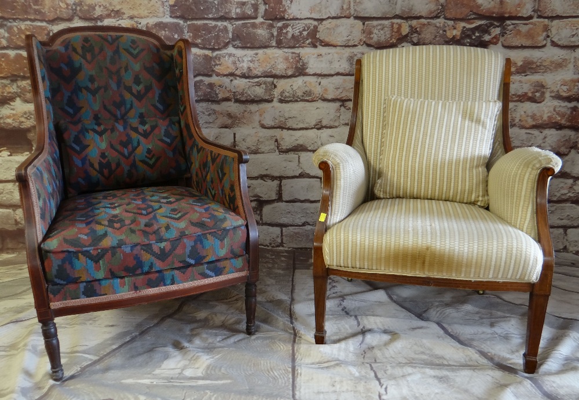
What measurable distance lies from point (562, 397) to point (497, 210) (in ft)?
1.82

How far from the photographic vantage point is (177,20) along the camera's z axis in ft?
6.32

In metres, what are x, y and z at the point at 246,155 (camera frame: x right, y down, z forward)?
(-0.13, -0.14, 1.37)

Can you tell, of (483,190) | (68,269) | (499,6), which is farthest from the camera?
(499,6)

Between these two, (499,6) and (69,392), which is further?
(499,6)

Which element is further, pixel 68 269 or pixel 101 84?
pixel 101 84

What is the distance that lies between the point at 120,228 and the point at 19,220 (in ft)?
3.90

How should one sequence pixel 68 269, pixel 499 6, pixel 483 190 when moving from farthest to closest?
pixel 499 6 → pixel 483 190 → pixel 68 269

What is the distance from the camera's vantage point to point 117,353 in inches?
53.7

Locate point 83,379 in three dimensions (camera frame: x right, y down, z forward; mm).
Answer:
(-581, 505, 1240)

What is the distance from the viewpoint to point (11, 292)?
5.78 ft

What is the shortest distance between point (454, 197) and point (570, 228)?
0.89 meters

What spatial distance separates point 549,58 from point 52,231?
2.02m

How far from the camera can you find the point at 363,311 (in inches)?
63.7

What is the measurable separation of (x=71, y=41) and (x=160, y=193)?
2.24 feet

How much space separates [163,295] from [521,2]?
1826 millimetres

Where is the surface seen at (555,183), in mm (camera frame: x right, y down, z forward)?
(1220, -76, 2020)

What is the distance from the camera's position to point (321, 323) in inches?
54.6

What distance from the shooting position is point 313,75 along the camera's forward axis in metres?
1.98

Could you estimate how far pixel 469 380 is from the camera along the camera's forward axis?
1.22 metres

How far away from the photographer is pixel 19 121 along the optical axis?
1.99 meters

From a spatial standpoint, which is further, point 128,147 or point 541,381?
point 128,147

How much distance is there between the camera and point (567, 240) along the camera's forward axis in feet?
6.80
